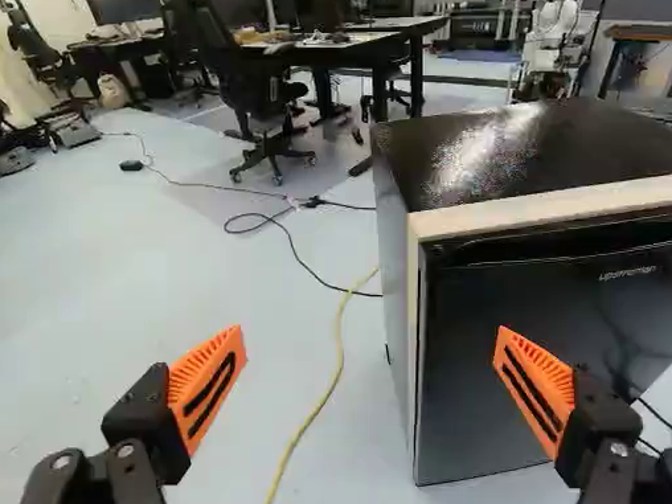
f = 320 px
pixel <578, 66> z-depth - 2.36 m
3D dist the pale strip seen at <582, 203> to the dark top panel seen at <516, 151> - 0.16 m
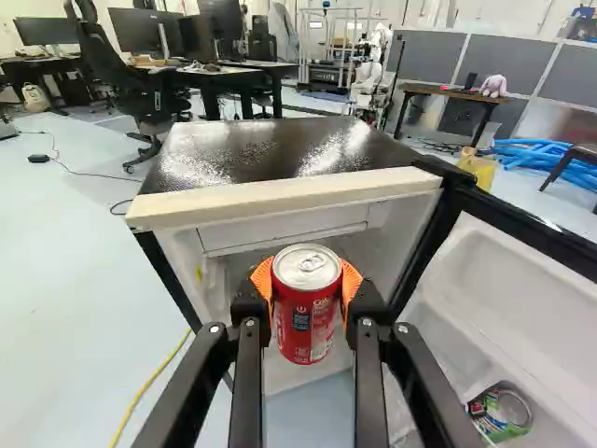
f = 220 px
the partly green container seen at <506, 415> z-depth - 0.33 m
3D dist the partly green container seen at <506, 415> to pixel <286, 160> - 0.53 m
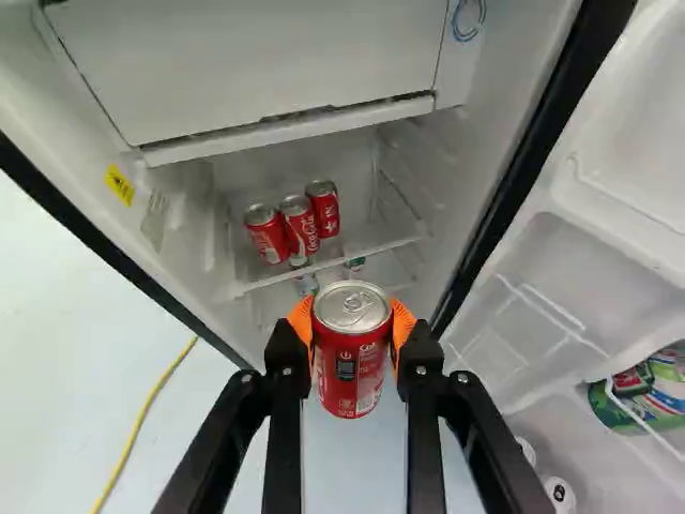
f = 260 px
the shelf seen at <369, 243> z-depth - 0.52 m
3D dist the shelf seen at <369, 243> to the held red can seen at <350, 363> - 0.39 m
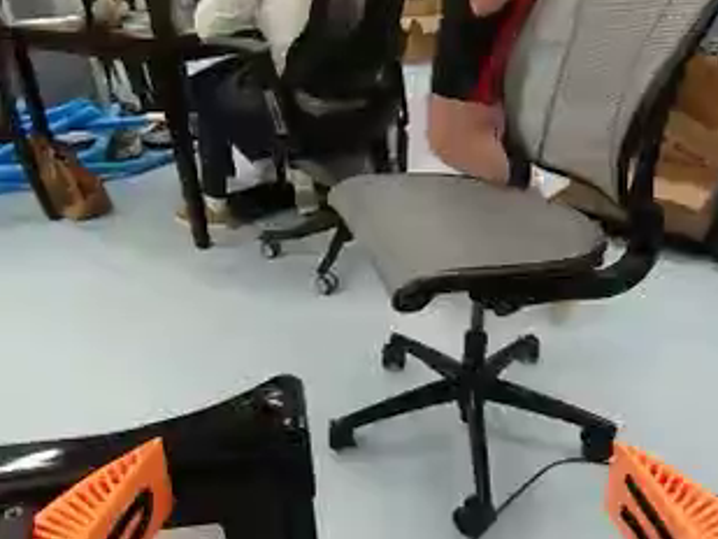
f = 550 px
pixel <551, 26> z-depth - 1.17 m
3D dist pixel <33, 259> to the office chair seen at <472, 261> - 2.04 m
